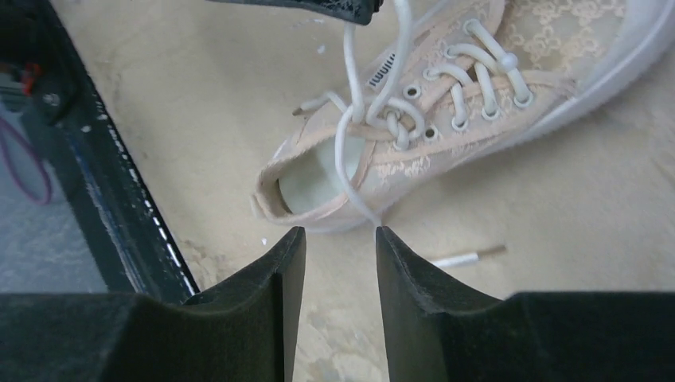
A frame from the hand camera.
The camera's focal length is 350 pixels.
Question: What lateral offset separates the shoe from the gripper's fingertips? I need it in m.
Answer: right 0.078m

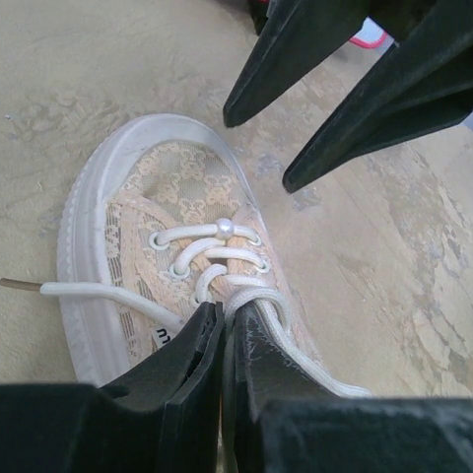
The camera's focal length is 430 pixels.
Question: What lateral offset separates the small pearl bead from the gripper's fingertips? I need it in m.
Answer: left 0.005m

